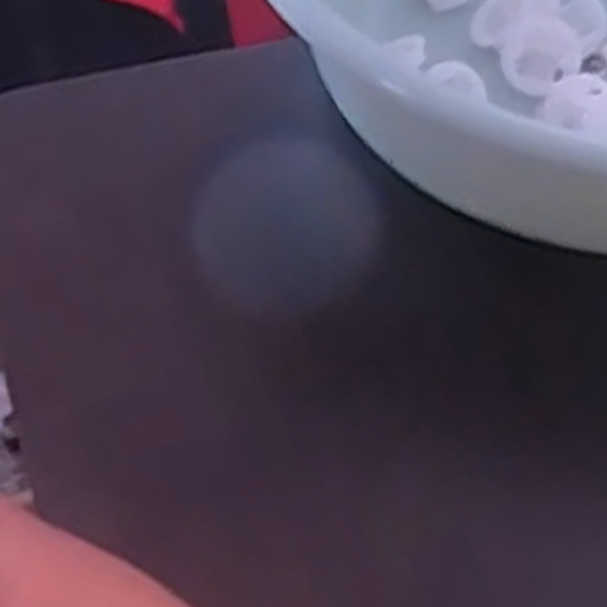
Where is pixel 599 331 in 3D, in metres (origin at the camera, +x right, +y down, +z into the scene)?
(0.103, 0.010, 0.413)

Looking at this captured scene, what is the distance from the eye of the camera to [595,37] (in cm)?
50.0

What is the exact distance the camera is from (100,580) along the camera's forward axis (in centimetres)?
29.7

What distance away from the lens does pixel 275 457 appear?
1.293 ft

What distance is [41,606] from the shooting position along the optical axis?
0.930 ft

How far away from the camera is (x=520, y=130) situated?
36.0cm

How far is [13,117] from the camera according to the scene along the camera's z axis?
48.0cm

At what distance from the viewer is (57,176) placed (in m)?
0.473

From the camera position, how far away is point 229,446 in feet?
1.314

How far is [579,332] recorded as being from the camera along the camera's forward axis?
41.2 centimetres

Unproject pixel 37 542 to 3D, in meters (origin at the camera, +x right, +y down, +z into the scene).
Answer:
(-0.061, 0.055, 0.297)

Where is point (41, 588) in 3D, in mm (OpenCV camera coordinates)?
(-58, 63, 286)
